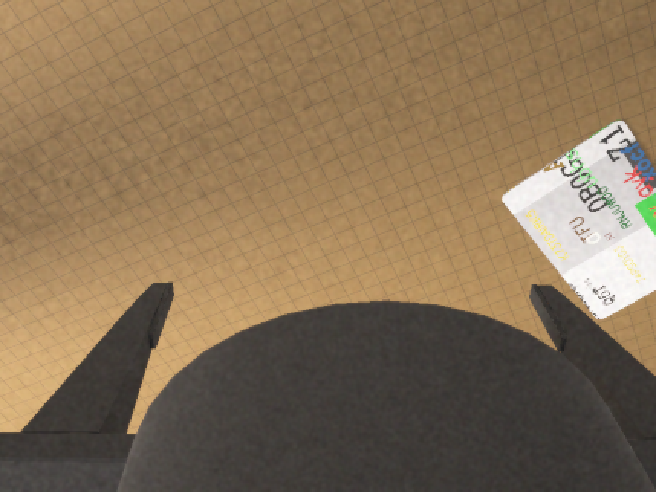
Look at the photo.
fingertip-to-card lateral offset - 11.4 centimetres to the right
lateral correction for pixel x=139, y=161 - left
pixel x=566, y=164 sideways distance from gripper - 9.1 centimetres to the right
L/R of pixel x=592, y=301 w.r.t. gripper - right
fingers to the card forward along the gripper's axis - 9.2 centimetres
